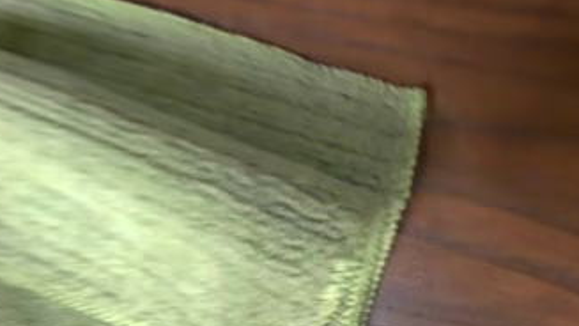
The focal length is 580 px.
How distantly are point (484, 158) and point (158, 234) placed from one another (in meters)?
0.10

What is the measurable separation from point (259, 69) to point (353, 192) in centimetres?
4.5

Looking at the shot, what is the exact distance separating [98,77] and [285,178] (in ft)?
0.22

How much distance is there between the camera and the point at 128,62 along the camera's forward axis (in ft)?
0.59

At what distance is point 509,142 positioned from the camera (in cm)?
15.5

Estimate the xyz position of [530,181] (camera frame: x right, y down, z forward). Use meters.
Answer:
(0.066, 0.005, 0.154)

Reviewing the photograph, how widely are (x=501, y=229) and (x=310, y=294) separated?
0.193ft

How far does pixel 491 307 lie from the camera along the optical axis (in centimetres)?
16.0

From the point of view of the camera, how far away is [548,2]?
14.9 cm

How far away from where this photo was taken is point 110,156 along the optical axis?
0.606ft

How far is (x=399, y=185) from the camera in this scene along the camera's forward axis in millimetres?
163

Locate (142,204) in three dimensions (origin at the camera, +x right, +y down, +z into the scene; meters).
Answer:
(-0.046, 0.013, 0.184)

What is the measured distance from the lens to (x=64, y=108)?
187mm

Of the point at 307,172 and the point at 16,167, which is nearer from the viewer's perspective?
the point at 307,172

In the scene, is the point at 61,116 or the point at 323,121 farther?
the point at 61,116

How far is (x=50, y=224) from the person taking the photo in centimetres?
19.2

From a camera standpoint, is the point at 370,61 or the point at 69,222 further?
the point at 69,222

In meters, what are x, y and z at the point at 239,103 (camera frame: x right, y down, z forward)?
(-0.015, -0.017, 0.173)

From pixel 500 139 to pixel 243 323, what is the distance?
0.310 feet

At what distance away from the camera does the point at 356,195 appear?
167 millimetres

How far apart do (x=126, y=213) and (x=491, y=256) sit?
0.369 feet
